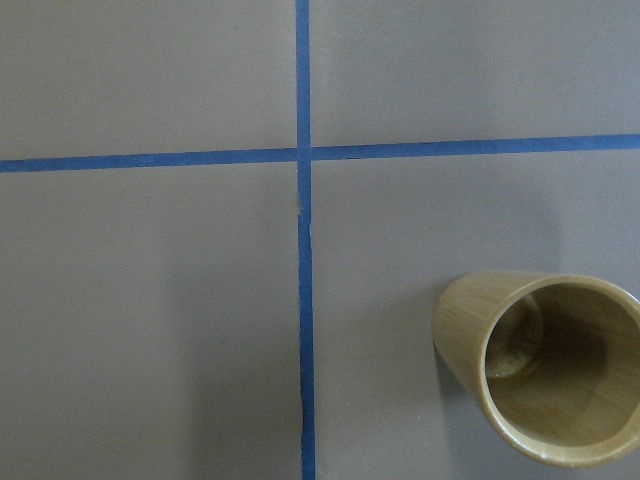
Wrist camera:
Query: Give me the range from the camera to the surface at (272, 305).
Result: Its depth is about 345 millimeters.
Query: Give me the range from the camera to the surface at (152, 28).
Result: Its depth is about 359 millimeters.
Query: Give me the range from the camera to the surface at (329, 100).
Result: Its depth is about 346 millimeters.
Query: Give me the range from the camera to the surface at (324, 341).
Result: Its depth is about 341 millimeters.
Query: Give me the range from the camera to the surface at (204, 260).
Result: Its depth is about 350 millimeters.
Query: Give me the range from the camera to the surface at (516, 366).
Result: Its depth is about 318 millimeters.
